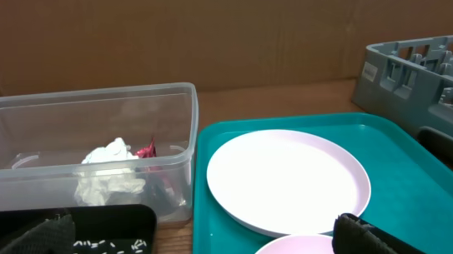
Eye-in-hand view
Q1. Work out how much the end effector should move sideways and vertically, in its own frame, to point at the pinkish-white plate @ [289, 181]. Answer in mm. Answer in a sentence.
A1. Move the gripper 105 millimetres right and 135 millimetres down.

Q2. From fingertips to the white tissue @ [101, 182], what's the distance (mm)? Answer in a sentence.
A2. That's about 185 millimetres.

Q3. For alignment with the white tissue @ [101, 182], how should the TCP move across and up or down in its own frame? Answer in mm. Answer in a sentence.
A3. The in-plane displacement from the gripper axis to the white tissue @ [101, 182] amounts to 96 millimetres left and 85 millimetres down.

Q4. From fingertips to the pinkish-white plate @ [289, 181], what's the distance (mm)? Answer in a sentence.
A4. That's about 266 millimetres.

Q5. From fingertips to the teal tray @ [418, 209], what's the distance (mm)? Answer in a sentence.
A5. That's about 307 millimetres.

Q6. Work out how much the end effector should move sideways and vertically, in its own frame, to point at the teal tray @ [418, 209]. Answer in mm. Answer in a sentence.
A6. The alignment correction needed for the teal tray @ [418, 209] in the tool frame is 231 millimetres right and 134 millimetres down.

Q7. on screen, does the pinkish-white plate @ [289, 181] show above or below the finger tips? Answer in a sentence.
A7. In the photo, the pinkish-white plate @ [289, 181] is above the finger tips.

